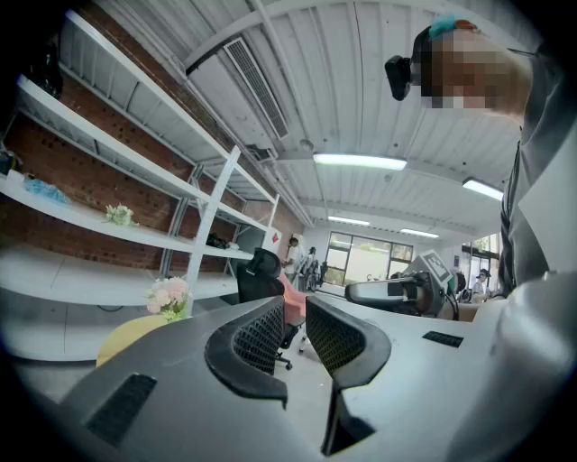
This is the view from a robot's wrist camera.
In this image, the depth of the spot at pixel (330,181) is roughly two hundred eighty-nine centimetres.
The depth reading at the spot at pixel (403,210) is three hundred three centimetres.
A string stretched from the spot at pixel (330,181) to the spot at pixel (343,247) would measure three hundred twenty-seven centimetres.
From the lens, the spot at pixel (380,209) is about three hundred thirty-four centimetres away.
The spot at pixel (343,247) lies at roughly five hundred thirty-two centimetres from the camera.
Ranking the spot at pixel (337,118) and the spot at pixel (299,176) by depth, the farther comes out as the spot at pixel (299,176).
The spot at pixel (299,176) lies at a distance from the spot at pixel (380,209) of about two hundred thirty-seven centimetres.
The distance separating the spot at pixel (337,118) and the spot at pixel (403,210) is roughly three hundred four centimetres.
